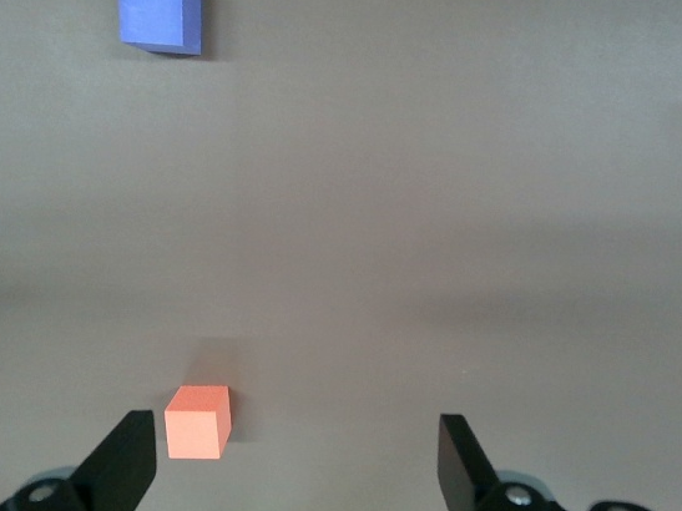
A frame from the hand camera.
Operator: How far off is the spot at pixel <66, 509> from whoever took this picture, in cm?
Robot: 10.3 cm or so.
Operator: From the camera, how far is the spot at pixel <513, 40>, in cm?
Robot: Looks like 50.0 cm.
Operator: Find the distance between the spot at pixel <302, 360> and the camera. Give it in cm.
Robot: 59.6 cm or so.
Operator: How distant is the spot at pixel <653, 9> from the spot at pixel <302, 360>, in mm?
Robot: Close to 542 mm.
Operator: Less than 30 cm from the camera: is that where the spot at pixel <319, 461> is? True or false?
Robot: False.
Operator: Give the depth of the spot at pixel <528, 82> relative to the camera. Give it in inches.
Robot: I'd say 20.1 in.
